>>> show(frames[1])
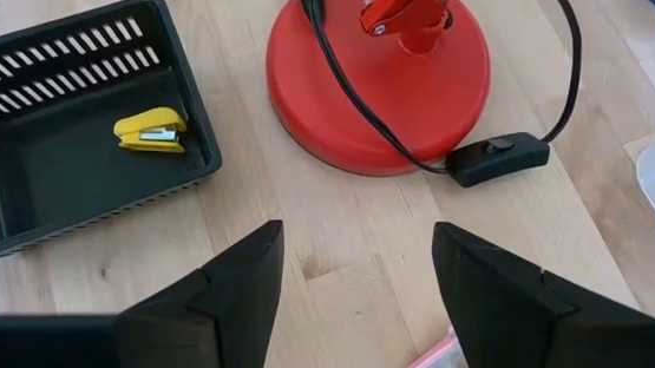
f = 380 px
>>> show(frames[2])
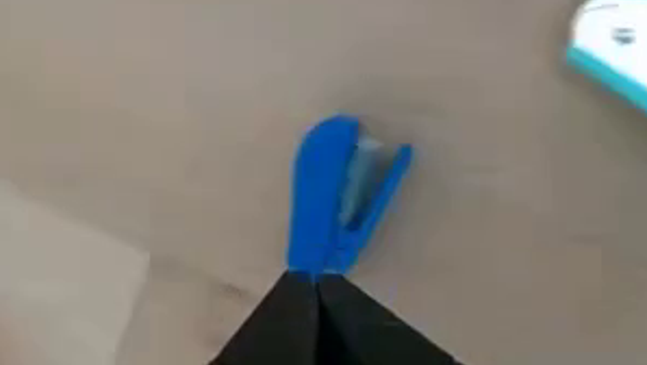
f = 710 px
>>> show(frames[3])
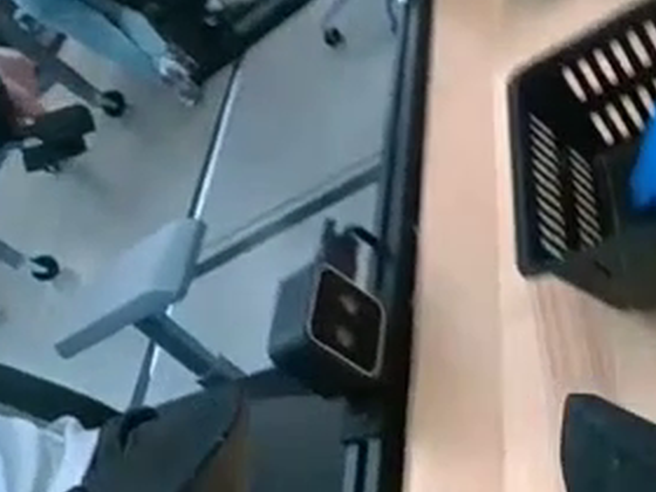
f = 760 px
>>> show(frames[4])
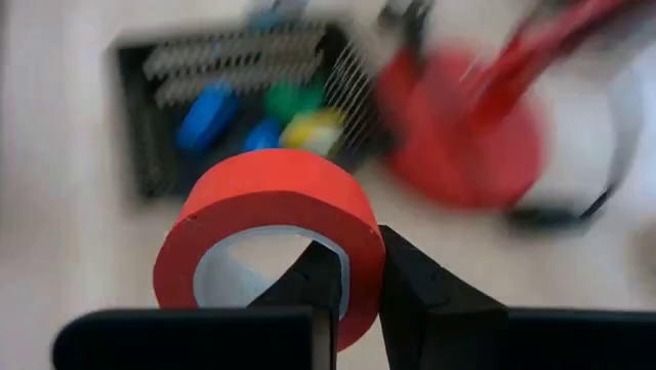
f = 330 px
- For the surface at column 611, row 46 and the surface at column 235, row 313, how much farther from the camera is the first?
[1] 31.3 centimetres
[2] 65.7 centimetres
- [1] 31.3 centimetres
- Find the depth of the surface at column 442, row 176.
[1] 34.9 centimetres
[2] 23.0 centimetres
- [2] 23.0 centimetres
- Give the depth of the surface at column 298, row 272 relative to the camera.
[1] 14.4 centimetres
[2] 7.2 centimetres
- [2] 7.2 centimetres
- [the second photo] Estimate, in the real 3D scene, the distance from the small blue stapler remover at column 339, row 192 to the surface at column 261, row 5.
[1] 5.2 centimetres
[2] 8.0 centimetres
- [1] 5.2 centimetres
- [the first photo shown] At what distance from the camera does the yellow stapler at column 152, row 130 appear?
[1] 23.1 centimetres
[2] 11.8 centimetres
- [1] 23.1 centimetres
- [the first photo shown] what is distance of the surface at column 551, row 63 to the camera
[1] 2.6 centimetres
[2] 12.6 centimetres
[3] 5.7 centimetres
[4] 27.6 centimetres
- [4] 27.6 centimetres
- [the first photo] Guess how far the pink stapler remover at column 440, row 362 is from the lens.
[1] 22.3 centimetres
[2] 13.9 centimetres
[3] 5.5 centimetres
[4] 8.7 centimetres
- [1] 22.3 centimetres
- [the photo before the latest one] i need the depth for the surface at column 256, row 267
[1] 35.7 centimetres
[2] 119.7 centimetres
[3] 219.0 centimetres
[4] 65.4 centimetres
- [3] 219.0 centimetres
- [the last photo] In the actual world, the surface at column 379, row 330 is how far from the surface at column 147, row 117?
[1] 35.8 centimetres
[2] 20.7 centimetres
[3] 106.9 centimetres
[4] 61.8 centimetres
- [2] 20.7 centimetres
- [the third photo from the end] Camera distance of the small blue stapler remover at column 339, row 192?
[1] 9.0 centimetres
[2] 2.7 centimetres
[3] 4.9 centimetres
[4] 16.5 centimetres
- [4] 16.5 centimetres
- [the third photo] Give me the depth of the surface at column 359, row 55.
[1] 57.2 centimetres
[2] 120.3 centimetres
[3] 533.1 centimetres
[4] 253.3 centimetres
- [4] 253.3 centimetres
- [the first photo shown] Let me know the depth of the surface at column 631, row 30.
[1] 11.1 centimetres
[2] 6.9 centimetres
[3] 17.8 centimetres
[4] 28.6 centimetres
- [4] 28.6 centimetres
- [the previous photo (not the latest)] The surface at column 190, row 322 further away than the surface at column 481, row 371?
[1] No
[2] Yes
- [2] Yes
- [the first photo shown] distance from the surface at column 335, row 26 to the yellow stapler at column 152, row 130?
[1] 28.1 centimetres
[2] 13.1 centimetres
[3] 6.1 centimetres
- [2] 13.1 centimetres
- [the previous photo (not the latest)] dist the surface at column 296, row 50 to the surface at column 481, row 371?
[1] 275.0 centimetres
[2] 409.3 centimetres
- [1] 275.0 centimetres
